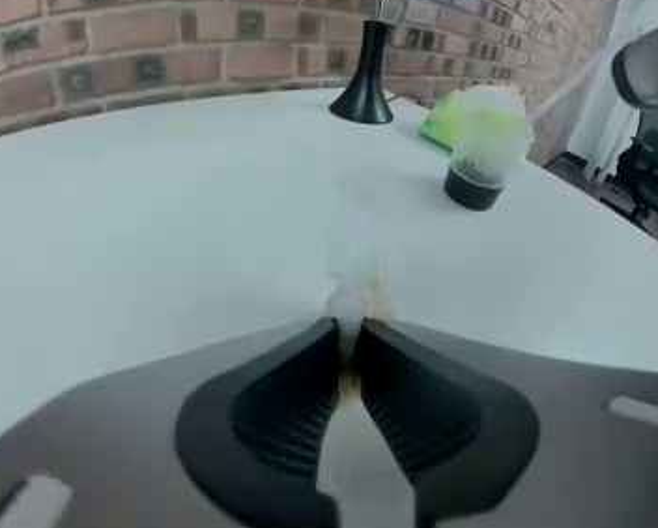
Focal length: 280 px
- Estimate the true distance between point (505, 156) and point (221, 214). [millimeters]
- ~221 mm
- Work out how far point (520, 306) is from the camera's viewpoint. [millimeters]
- ~163 mm
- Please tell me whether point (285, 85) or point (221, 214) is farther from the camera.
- point (285, 85)
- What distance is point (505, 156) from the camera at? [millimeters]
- ~185 mm
